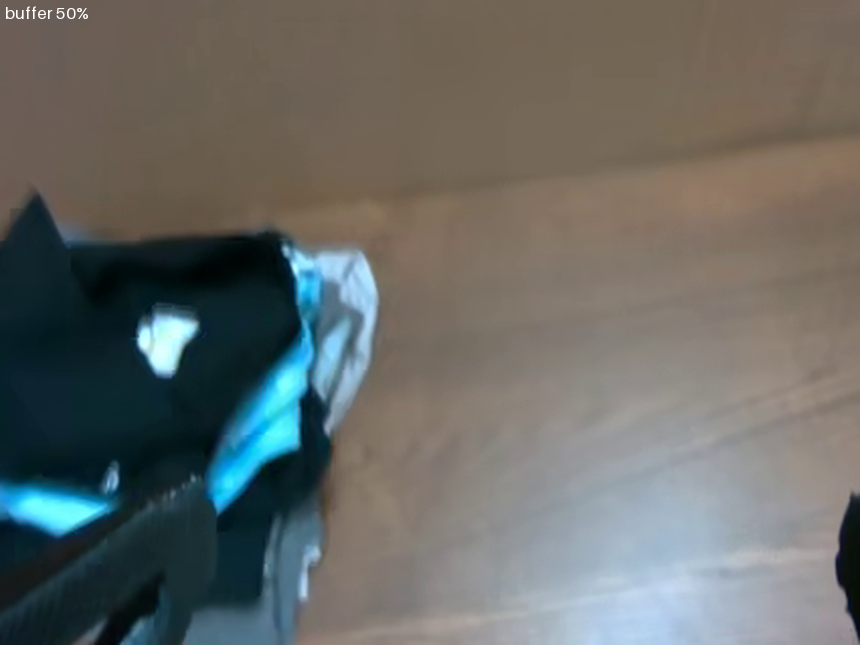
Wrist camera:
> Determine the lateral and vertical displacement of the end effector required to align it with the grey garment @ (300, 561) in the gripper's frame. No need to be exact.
14cm left and 27cm down
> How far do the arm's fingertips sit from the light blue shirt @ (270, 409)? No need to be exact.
Around 32cm
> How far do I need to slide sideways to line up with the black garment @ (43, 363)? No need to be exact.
23cm left
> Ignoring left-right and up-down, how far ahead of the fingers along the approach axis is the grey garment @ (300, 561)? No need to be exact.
Around 22cm
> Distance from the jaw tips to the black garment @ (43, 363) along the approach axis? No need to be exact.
Around 19cm
